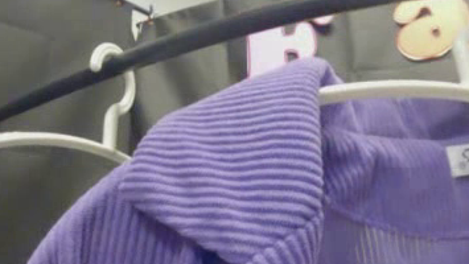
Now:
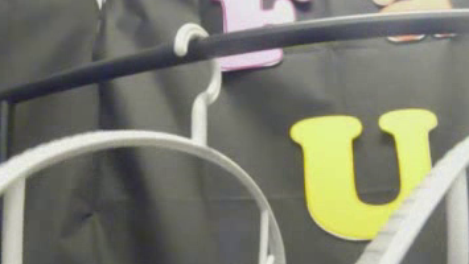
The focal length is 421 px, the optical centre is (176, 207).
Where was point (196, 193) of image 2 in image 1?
hidden
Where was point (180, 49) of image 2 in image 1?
[95, 65]
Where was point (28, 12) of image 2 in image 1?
[63, 44]
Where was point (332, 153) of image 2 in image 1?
hidden
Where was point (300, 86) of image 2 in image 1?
hidden
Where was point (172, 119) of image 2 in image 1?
hidden
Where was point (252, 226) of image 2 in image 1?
hidden
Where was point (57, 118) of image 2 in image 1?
hidden
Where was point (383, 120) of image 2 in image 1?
hidden
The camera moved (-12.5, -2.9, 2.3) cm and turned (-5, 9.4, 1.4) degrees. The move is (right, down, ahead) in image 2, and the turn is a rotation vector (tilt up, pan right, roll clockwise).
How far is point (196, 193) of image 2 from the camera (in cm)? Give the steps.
Same point in image 1: hidden, so can't triangulate
Depth by eye ≈ 95.1 cm
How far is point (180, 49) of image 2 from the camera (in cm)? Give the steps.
Same point in image 1: (95, 65)
Lens distortion: too large to triangulate
Depth by eye ≈ 27.0 cm
